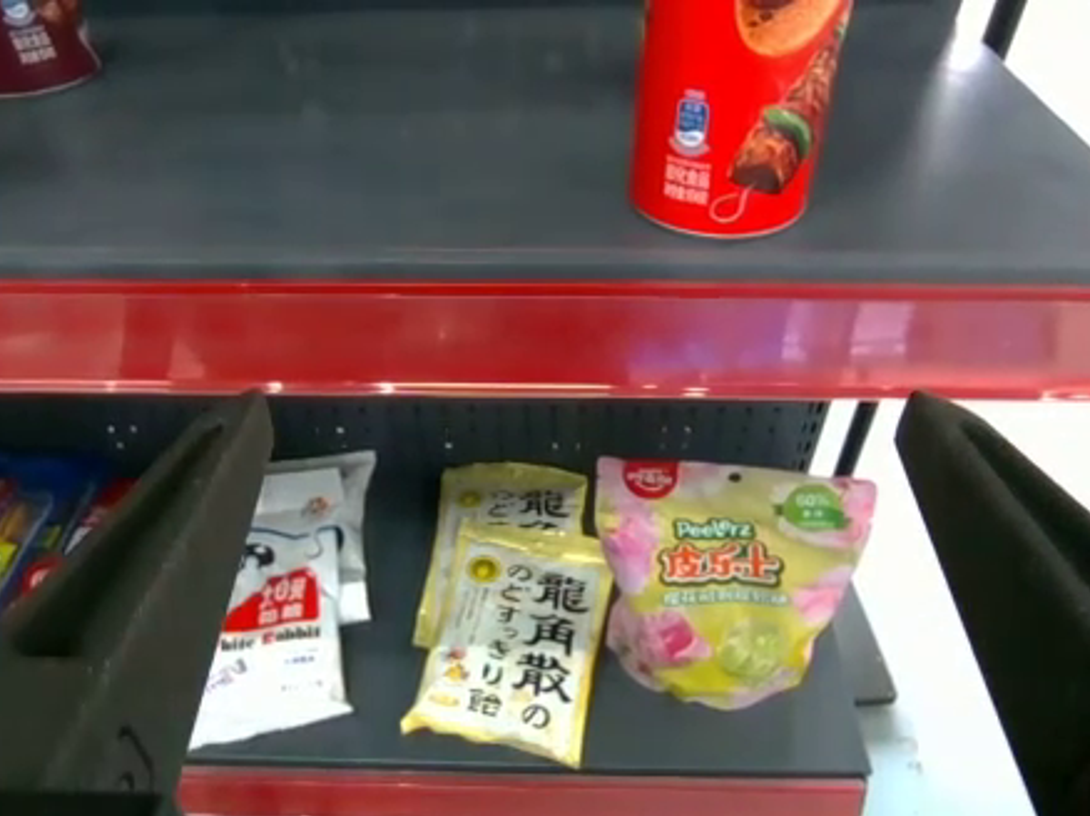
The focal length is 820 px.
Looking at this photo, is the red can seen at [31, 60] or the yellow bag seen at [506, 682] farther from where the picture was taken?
The yellow bag.

